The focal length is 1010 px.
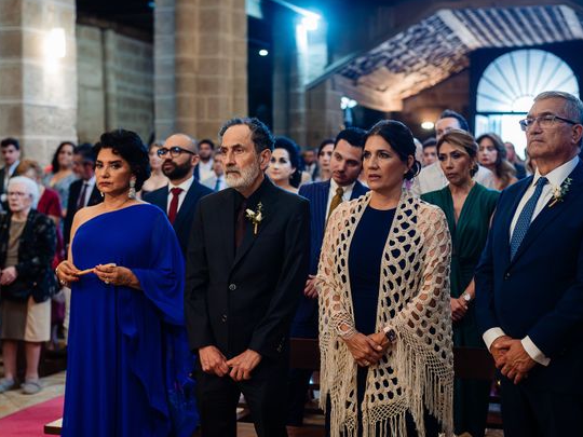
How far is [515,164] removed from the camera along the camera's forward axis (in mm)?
10287

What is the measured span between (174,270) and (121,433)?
0.72 meters

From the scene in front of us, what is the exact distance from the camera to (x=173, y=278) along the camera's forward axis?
14.2 feet

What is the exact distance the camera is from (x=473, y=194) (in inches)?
204

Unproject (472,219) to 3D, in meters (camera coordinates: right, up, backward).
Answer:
(0.91, -0.01, -5.10)

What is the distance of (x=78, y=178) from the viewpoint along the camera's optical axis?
8.77 meters

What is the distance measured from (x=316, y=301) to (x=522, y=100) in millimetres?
20571

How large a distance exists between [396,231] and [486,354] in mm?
862

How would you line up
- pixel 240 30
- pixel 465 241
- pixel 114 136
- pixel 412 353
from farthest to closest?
1. pixel 240 30
2. pixel 465 241
3. pixel 114 136
4. pixel 412 353

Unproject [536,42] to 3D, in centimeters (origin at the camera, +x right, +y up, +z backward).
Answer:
(593, 427, -2466)

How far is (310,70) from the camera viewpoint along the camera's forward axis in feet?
66.0

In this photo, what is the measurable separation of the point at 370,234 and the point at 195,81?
965 centimetres

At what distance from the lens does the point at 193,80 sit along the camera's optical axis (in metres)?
13.1

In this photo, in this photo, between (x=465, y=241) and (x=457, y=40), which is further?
(x=457, y=40)

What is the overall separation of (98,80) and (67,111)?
9039mm

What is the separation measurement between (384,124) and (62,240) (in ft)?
15.3

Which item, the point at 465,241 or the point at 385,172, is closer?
the point at 385,172

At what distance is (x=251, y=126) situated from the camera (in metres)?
4.09

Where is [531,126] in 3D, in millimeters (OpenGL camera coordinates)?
(853, 326, -3605)

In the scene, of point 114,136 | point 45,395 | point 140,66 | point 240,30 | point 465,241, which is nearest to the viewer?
point 114,136

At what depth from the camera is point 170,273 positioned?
4.32 metres

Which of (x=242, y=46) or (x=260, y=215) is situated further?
(x=242, y=46)

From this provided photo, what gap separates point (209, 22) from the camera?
13.1 m
